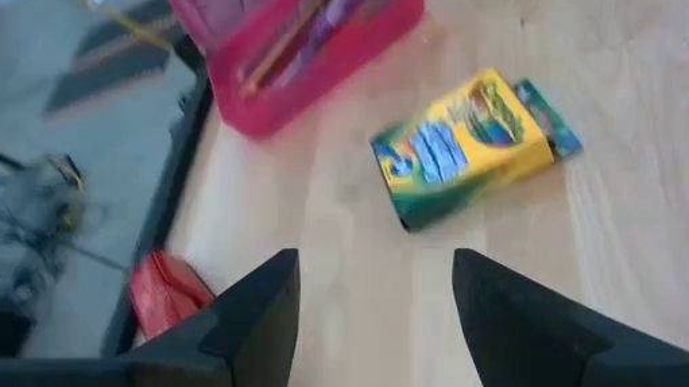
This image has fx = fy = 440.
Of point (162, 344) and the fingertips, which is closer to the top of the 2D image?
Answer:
The fingertips are nearer the top of the 2D image than point (162, 344).
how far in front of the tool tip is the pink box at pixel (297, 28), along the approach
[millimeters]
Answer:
Approximately 384mm.
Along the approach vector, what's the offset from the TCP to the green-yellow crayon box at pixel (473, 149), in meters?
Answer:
0.158m ahead.
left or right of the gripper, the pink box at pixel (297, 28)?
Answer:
It's left for the pink box at pixel (297, 28).
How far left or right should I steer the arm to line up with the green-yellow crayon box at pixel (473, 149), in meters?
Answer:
My estimate is 0.070m right.
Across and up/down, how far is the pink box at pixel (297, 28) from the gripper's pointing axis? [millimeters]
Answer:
Go 55mm left and 62mm up.
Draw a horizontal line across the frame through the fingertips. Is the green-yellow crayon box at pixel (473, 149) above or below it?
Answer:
In the frame, the green-yellow crayon box at pixel (473, 149) is above the fingertips.
